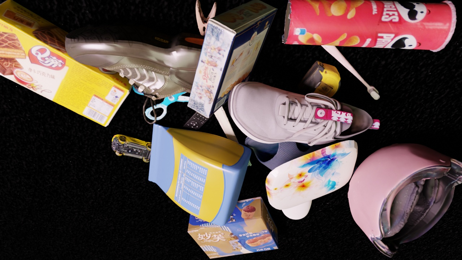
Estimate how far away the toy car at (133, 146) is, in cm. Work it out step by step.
Edges: (111, 143), (150, 152)
Real size across the line of sight ≈ 8.8 cm
Size in pixels = √((150 − 111)² + (152 − 143)²) = 40 px
Focal length ≈ 330 px
Distance = focal length × real size ÷ size in pixels = 330 × 8.8 ÷ 40 = 72.6 cm
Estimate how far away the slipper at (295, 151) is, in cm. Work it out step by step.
Edges: (245, 138), (335, 142)
Real size across the line of sight ≈ 18.5 cm
Size in pixels = √((335 − 245)² + (142 − 138)²) = 90 px
Distance = focal length × real size ÷ size in pixels = 330 × 18.5 ÷ 90 = 67.8 cm
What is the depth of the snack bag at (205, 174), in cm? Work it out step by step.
Edges: (149, 159), (242, 186)
Real size across the line of sight ≈ 20.1 cm
Size in pixels = √((242 − 149)² + (186 − 159)²) = 97 px
Distance = focal length × real size ÷ size in pixels = 330 × 20.1 ÷ 97 = 68.4 cm
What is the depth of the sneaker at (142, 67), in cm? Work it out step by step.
Edges: (65, 46), (197, 66)
Real size across the line of sight ≈ 22.4 cm
Size in pixels = √((197 − 65)² + (66 − 46)²) = 134 px
Distance = focal length × real size ÷ size in pixels = 330 × 22.4 ÷ 134 = 55.2 cm
